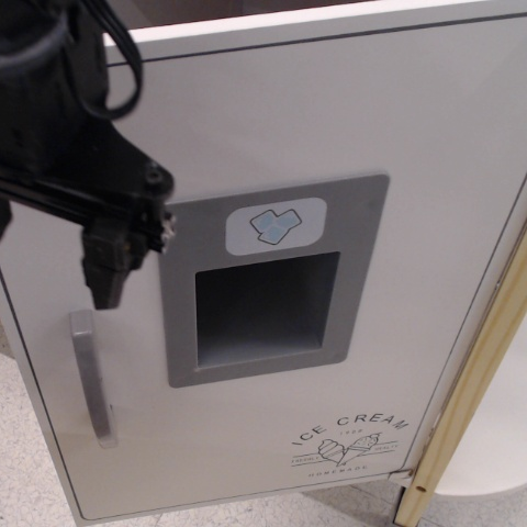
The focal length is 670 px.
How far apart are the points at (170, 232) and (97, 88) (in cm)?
5.3
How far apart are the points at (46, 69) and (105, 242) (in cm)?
5.6
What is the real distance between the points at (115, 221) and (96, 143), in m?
0.03
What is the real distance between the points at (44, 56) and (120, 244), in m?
0.06
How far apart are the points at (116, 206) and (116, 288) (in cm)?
3.5
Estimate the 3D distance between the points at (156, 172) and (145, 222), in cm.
1.8
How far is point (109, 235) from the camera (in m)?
0.21
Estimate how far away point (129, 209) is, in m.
0.21
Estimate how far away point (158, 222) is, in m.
0.22
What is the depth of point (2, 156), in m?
0.20
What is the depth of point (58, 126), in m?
0.20
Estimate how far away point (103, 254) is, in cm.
21.9
